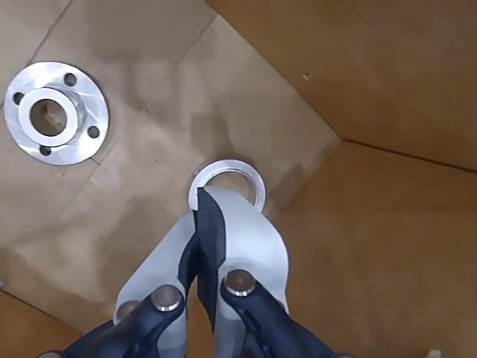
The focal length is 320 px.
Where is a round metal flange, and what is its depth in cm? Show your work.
Position in the image: (54, 106)
Edges: (4, 113), (108, 113)
Size in pixels = 108 - 4 = 104 px
True size ~ 5.7 cm
Distance from the camera = focal length * true size / size in pixels = 320 * 5.7 / 104 = 17.5 cm
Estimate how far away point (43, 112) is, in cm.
17.8
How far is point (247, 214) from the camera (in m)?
0.103
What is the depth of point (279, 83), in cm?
19.9
